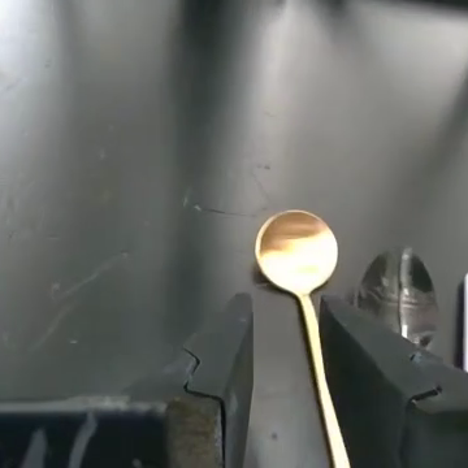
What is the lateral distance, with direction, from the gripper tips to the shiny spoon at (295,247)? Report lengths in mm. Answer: Right 12 millimetres
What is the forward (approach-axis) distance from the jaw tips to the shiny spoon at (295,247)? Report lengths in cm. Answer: 9.2 centimetres
